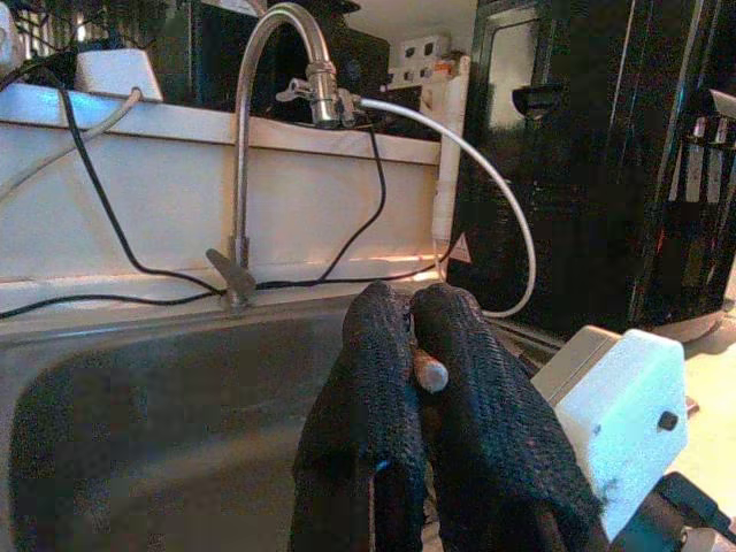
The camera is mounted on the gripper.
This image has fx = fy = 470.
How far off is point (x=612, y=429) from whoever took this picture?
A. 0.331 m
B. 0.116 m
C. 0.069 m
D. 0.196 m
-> B. 0.116 m
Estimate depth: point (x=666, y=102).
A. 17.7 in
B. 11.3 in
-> A. 17.7 in
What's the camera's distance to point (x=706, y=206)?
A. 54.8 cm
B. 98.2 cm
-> A. 54.8 cm
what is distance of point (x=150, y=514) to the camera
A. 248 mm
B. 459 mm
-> B. 459 mm
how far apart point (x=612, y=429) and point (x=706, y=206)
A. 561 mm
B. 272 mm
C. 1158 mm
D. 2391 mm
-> A. 561 mm
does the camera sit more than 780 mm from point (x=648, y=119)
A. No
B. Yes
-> A. No
